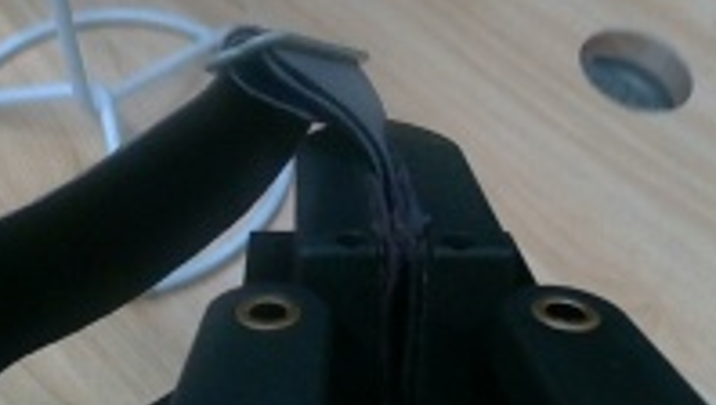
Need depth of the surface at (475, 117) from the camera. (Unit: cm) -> 32.5cm.
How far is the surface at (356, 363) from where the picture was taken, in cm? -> Approximately 8.2cm.
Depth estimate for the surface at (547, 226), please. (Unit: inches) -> The camera is 11.8in from the surface at (547, 226).
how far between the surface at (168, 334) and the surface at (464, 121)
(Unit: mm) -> It's about 147mm.
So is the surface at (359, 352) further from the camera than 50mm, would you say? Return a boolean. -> true
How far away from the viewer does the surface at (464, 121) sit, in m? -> Its depth is about 0.324m.
